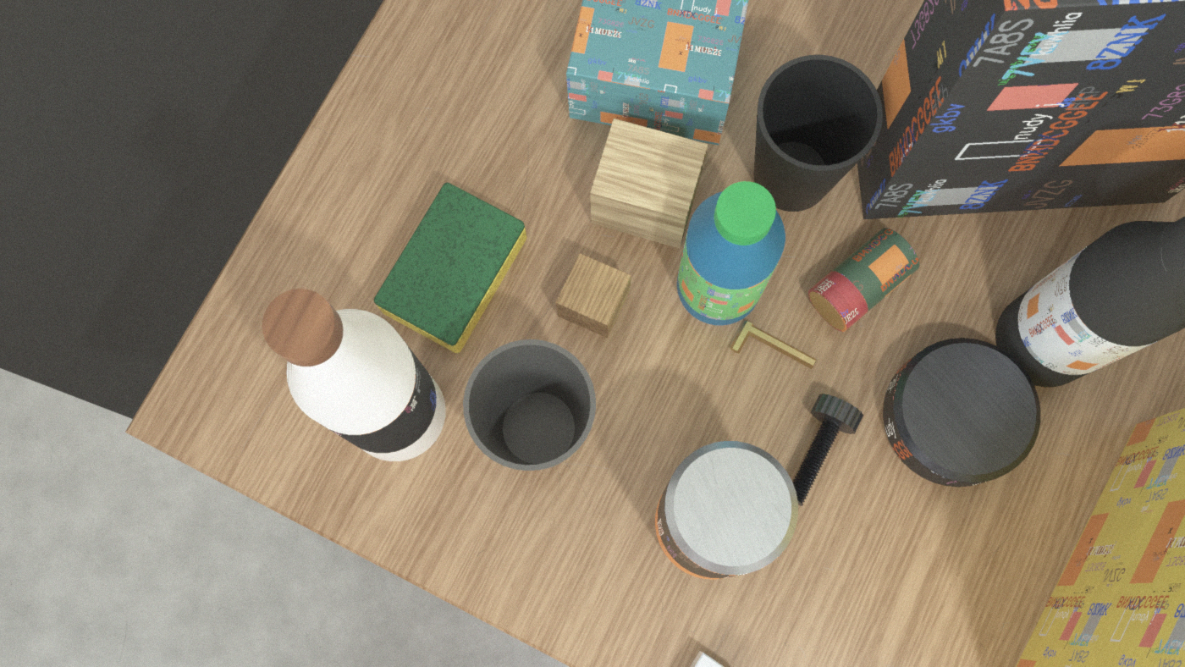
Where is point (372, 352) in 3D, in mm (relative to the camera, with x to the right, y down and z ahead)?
(-103, 9, 535)

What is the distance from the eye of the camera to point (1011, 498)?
68.5 centimetres

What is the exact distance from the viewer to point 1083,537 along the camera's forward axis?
673 mm

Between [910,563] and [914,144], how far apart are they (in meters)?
0.25

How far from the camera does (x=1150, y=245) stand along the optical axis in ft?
1.76

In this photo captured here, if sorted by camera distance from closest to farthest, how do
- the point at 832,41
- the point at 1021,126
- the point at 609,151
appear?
the point at 1021,126 → the point at 609,151 → the point at 832,41

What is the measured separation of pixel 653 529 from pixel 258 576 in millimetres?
1041

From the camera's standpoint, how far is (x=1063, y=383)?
2.272 feet

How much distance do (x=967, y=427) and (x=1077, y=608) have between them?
112mm

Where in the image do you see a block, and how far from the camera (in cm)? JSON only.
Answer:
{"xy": [593, 295], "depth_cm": 68.1}

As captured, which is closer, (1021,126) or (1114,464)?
(1021,126)

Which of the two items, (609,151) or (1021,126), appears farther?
(609,151)

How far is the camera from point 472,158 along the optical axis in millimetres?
738

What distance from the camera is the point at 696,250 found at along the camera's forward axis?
0.61m

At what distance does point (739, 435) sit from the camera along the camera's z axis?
2.281 ft

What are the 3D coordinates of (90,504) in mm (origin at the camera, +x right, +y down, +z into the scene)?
(-698, 239, 1598)

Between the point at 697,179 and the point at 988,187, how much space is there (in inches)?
6.77

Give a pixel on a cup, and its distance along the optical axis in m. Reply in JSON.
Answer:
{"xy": [529, 405], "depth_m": 0.697}

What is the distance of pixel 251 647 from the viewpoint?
155.2cm
